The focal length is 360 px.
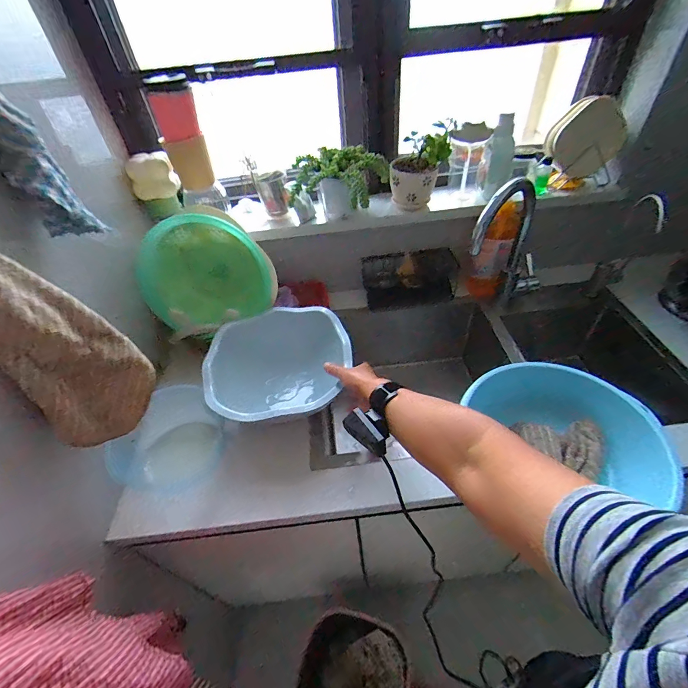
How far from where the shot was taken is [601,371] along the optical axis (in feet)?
2.802

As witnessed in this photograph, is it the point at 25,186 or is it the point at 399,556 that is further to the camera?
the point at 399,556

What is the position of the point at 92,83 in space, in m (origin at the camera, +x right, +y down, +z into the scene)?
(-0.489, -0.505, 0.703)

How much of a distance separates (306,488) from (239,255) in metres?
0.536

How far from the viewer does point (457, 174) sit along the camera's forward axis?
2.668 ft

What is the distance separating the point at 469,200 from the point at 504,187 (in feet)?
0.768

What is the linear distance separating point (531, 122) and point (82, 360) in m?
2.142

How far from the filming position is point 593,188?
85.2 cm

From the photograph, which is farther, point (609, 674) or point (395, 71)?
point (395, 71)

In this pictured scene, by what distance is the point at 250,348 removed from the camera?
740 mm

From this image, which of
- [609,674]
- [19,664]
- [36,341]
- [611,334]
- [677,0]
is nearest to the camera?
[609,674]

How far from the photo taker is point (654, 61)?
65.2 centimetres

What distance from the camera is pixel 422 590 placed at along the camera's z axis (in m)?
0.829

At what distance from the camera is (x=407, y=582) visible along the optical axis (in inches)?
33.22

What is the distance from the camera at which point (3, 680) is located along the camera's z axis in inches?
11.92

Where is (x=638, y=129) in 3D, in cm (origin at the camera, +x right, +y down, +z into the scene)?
(58.0, -42.1, 71.2)

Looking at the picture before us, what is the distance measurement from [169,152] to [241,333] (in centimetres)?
40.3

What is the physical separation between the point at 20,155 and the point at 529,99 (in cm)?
209.1

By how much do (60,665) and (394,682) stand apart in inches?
31.35

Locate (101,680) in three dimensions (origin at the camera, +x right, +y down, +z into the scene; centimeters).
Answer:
(-25.6, 35.5, 38.2)

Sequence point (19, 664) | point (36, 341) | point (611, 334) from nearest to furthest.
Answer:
point (19, 664), point (36, 341), point (611, 334)

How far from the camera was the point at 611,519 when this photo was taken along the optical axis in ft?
0.764

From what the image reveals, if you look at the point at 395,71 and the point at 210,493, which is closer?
the point at 210,493
